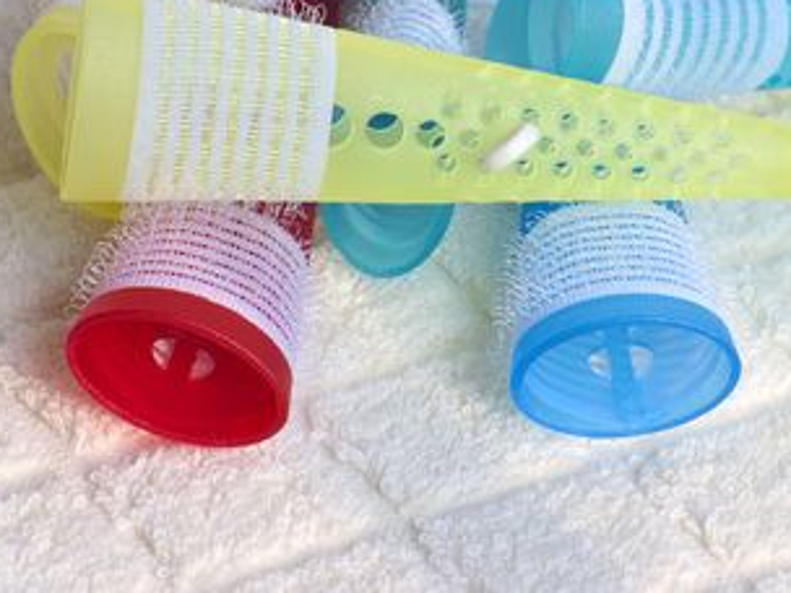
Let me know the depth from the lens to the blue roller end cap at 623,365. 322 mm
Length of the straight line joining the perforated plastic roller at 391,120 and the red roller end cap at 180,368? 32 mm
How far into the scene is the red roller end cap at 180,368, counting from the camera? 319 mm
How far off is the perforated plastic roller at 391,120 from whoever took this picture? 320 mm
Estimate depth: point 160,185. 312 mm
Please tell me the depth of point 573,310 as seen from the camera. 313 mm
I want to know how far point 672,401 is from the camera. 322 mm
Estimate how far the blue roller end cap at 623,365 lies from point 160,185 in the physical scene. 49 mm
